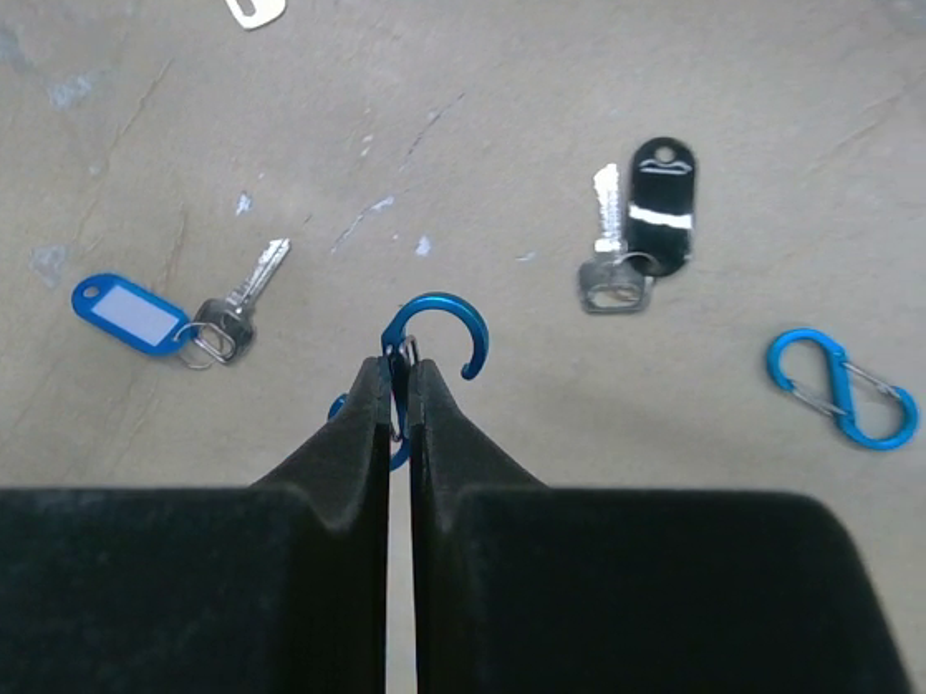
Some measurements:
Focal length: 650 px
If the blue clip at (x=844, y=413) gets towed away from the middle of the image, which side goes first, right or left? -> right
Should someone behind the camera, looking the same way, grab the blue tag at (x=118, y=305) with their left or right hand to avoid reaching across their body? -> left
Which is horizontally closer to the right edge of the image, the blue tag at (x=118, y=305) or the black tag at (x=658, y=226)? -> the black tag
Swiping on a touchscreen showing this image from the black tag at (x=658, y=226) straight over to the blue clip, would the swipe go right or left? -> right
